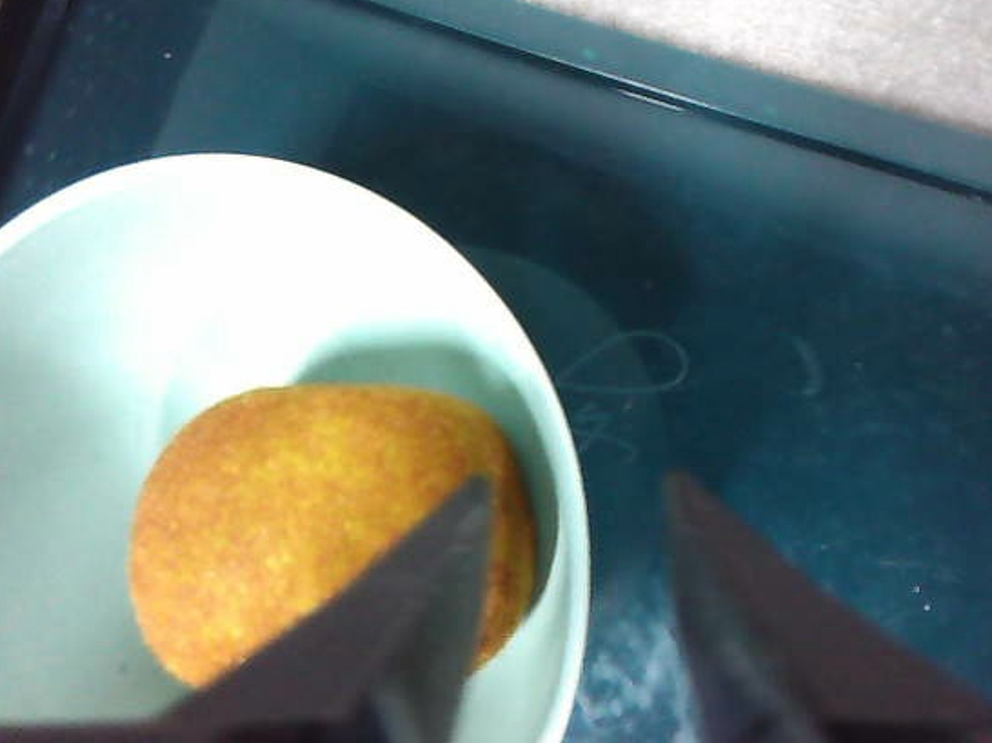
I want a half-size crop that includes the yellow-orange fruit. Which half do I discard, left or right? right
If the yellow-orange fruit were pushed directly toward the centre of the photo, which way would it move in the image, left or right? right
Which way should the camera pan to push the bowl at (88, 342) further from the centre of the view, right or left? right
